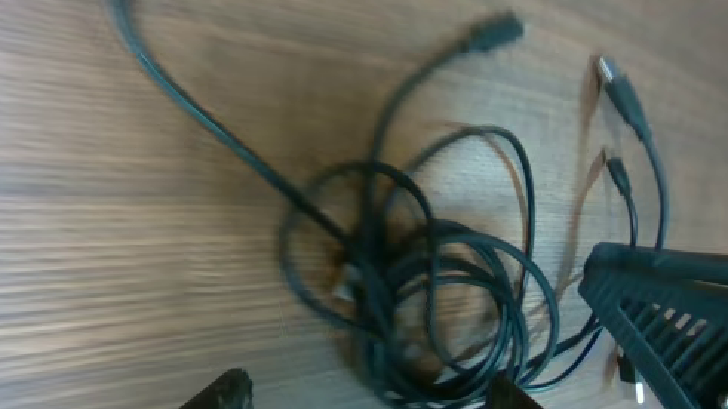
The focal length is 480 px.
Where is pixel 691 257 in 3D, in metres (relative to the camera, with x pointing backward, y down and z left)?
(-0.188, 0.021, -0.132)

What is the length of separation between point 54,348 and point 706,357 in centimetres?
21.0

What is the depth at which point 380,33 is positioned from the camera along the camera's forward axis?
17.8cm

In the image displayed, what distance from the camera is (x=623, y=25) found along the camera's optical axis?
261 millimetres

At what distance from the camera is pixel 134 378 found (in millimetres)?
147

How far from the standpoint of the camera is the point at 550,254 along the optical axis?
25.6 cm

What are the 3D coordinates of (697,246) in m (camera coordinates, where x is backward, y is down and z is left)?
(-0.359, 0.032, -0.256)

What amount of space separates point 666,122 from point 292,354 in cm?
27.5

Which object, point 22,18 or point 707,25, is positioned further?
point 707,25

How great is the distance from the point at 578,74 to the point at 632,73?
0.052 meters

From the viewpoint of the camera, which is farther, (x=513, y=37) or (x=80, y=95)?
(x=513, y=37)

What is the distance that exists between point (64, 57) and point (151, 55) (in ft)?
0.070

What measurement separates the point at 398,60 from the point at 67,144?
113 mm

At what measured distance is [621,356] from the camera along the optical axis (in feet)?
1.035

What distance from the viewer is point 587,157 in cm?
26.1

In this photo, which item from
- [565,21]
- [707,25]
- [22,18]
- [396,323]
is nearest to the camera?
[22,18]

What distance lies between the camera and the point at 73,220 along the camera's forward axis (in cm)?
13.3

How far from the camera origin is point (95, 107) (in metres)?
0.133

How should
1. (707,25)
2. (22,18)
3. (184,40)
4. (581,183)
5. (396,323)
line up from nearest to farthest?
(22,18), (184,40), (396,323), (581,183), (707,25)

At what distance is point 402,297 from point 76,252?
119 millimetres

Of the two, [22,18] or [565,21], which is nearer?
[22,18]

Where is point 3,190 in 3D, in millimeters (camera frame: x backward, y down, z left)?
(-124, -4, 92)

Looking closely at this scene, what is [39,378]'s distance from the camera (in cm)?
13.3
